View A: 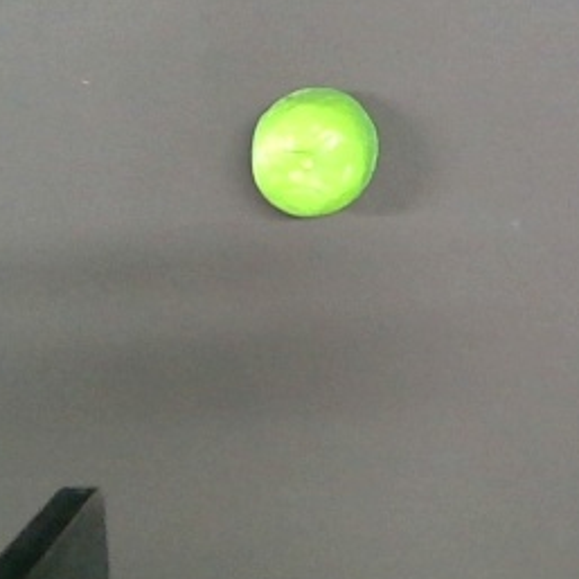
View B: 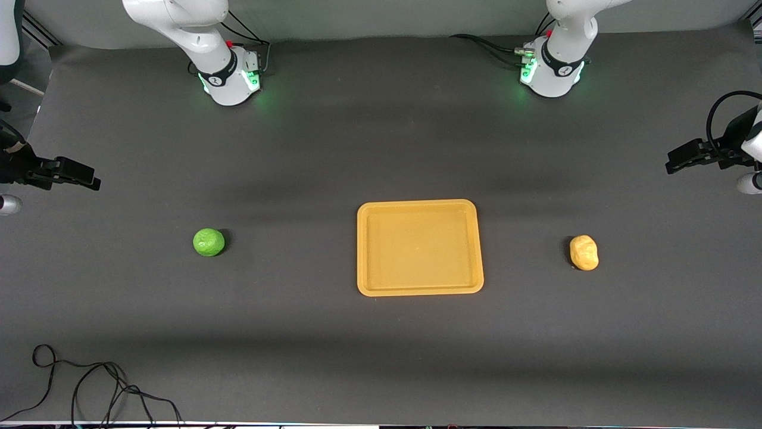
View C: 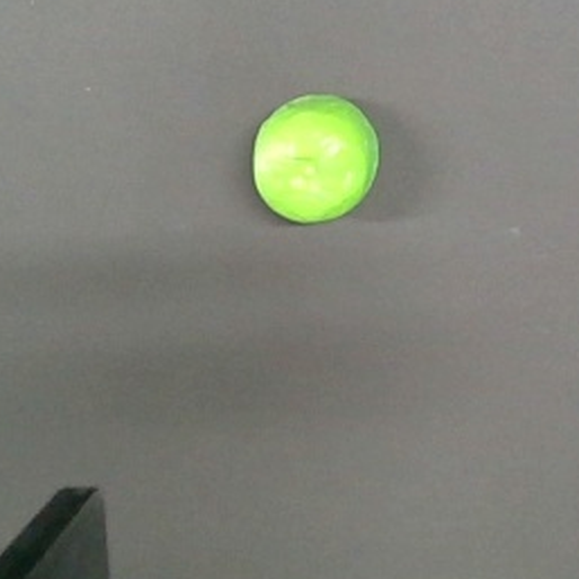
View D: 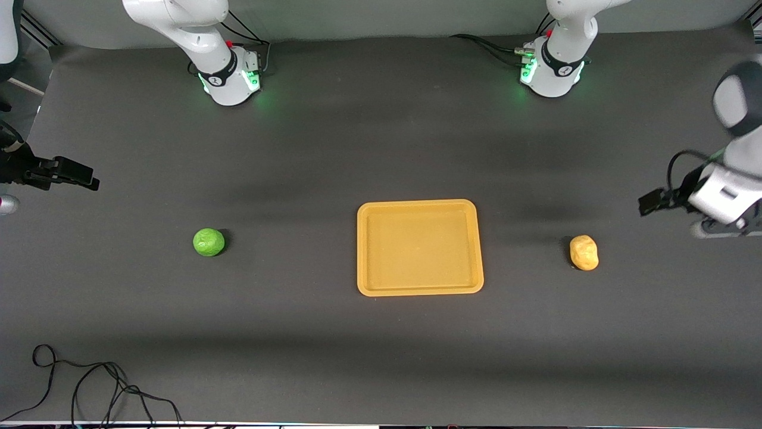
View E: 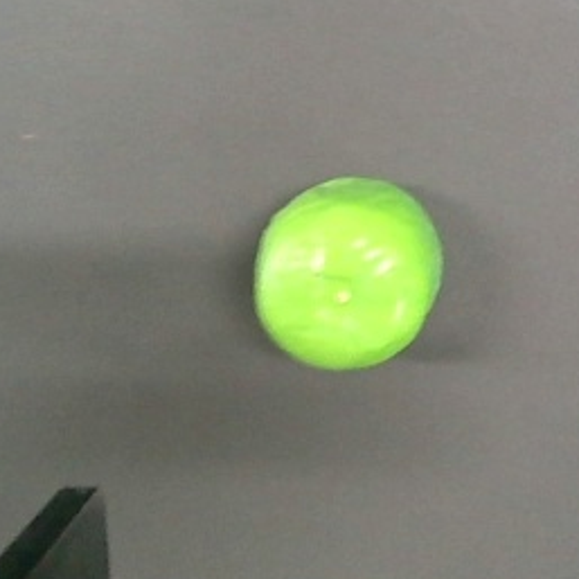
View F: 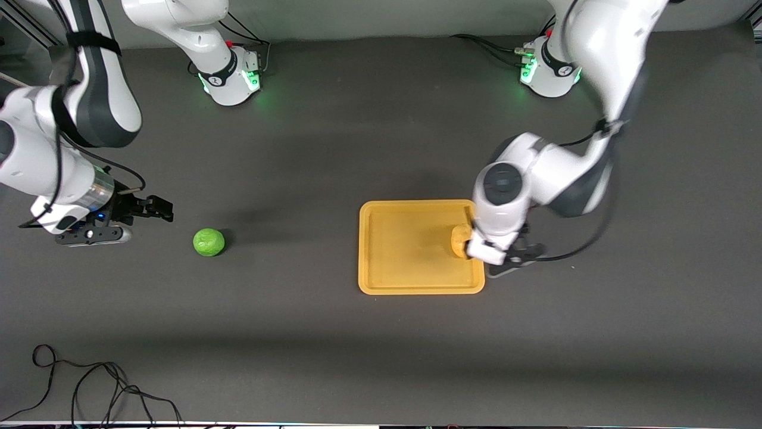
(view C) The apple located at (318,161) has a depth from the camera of 19.7 inches.
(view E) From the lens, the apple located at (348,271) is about 12.7 inches away.
